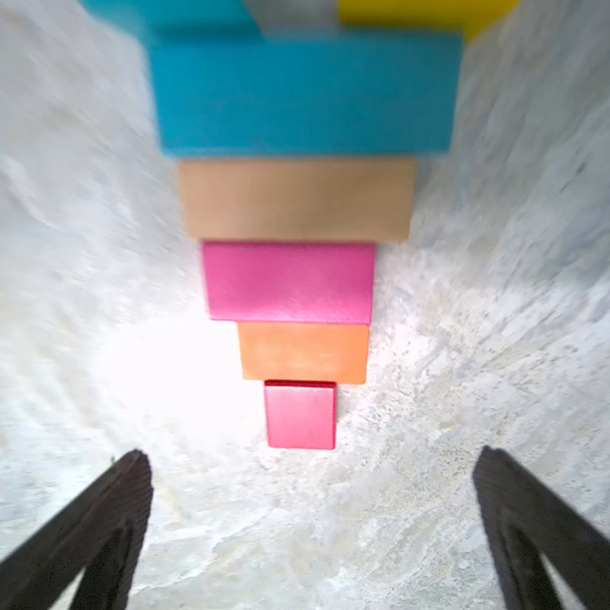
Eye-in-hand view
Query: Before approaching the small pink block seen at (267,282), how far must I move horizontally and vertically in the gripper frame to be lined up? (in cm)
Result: Left 1.4 cm, up 4.1 cm
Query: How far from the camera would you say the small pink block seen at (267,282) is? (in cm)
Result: 11.6 cm
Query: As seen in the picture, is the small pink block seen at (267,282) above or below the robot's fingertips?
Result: Above
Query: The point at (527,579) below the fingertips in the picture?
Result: Yes
